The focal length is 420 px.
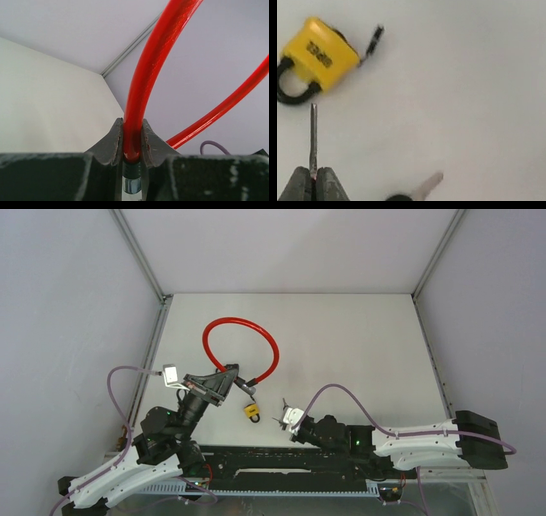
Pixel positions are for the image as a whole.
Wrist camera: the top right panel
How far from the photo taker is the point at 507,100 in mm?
377

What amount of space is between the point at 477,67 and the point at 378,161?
0.429 feet

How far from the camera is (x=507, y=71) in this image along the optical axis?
392 millimetres

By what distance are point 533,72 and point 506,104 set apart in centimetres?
4.9

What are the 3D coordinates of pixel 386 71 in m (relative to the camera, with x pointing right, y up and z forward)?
(-0.021, 0.023, 0.339)

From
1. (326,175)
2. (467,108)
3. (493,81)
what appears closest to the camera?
(326,175)

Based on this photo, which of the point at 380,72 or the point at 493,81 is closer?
the point at 380,72

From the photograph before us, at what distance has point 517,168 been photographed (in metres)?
0.35

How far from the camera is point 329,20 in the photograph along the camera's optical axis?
1.108 ft

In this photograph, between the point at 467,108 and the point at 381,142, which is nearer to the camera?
the point at 381,142

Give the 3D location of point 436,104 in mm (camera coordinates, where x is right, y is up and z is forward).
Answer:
(18, -3, 345)

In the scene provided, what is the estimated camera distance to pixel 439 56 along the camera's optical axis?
0.37 m

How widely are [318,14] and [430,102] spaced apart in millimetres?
114

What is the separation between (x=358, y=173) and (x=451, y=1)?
19.2 centimetres

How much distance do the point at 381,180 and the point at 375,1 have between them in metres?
0.16

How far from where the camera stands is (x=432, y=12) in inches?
15.26

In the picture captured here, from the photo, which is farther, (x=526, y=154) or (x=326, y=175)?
(x=526, y=154)

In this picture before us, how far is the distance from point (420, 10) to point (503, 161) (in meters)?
0.15

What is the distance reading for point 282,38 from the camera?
31.2 centimetres

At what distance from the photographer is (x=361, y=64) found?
329 millimetres

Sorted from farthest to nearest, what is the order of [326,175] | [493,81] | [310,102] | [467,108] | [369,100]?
[493,81], [467,108], [369,100], [310,102], [326,175]

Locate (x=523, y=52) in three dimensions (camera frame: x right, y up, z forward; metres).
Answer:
(0.096, 0.042, 0.411)

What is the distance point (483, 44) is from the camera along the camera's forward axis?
1.295ft
